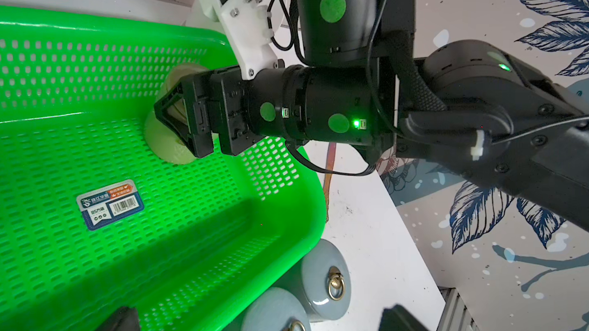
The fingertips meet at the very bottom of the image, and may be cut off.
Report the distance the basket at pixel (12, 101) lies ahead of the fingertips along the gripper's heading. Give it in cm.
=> 17.4 cm.
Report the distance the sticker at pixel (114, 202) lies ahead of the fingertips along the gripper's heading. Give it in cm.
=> 17.1 cm.
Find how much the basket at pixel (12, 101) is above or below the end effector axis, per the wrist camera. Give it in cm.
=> Up: 2.2 cm.
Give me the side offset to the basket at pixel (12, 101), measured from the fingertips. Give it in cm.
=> Left: 21.6 cm.
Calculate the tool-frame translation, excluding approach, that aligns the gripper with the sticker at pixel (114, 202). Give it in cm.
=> Left: 14.9 cm and down: 7.5 cm.
